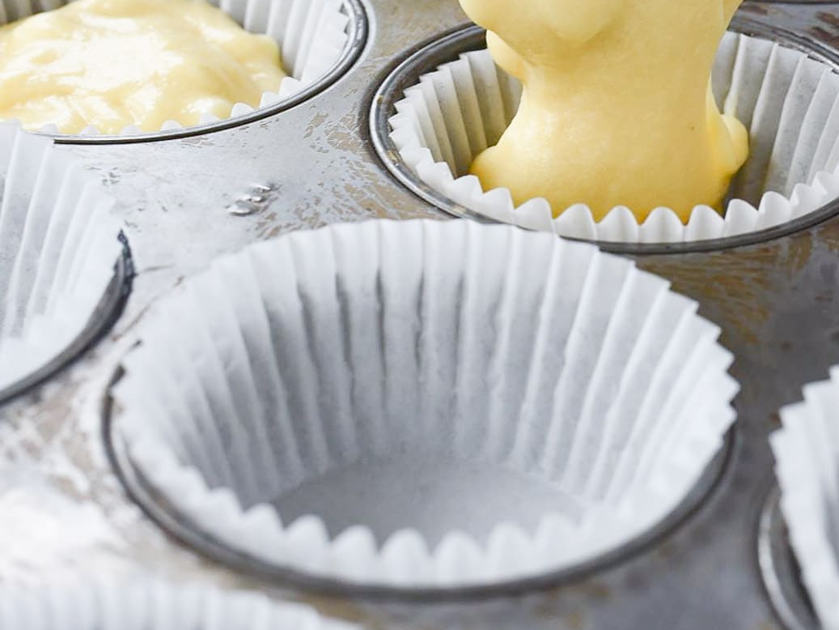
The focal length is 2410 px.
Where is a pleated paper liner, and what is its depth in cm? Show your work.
Location: (423, 406)
Opposite edges: (117, 406), (729, 402)
Size in the image = sqrt((729 - 117)^2 + (406 - 402)^2) = 612 px
Actual size ≈ 7.4 cm
Depth = focal length * actual size / size in the image = 2410 * 7.4 / 612 = 29.1 cm
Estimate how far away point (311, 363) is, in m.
0.29
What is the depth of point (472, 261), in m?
0.29
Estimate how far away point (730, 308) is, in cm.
29.1
